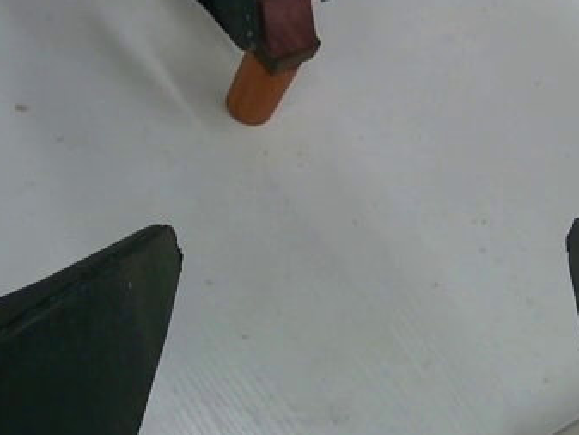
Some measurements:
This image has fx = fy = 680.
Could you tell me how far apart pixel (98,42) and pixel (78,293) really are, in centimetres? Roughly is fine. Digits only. 31
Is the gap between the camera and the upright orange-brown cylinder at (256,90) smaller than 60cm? yes
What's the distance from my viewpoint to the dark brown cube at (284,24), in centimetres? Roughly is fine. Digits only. 33
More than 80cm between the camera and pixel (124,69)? no
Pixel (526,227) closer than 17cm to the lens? no
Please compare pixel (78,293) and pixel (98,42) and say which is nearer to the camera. pixel (78,293)
